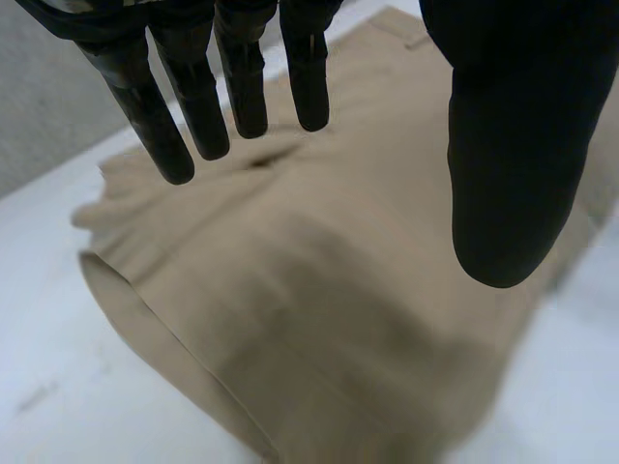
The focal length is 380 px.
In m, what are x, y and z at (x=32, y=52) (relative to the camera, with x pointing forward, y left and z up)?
(0.608, 0.448, 0.295)

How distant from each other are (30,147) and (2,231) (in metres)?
0.202

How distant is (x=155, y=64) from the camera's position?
2.321ft

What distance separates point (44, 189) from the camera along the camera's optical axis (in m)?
0.607

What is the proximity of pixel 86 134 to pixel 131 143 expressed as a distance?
10.2 centimetres

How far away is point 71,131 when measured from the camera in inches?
26.57

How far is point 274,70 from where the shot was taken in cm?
65.6

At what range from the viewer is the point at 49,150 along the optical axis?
668 millimetres

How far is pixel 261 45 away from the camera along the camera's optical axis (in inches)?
31.77

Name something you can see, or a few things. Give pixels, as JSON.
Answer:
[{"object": "leg hem", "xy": [165, 338]}]

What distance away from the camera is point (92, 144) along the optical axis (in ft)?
2.292

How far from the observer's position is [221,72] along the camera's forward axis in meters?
0.776

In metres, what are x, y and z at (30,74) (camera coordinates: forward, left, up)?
(0.616, 0.458, 0.263)

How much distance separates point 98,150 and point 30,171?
0.120 meters
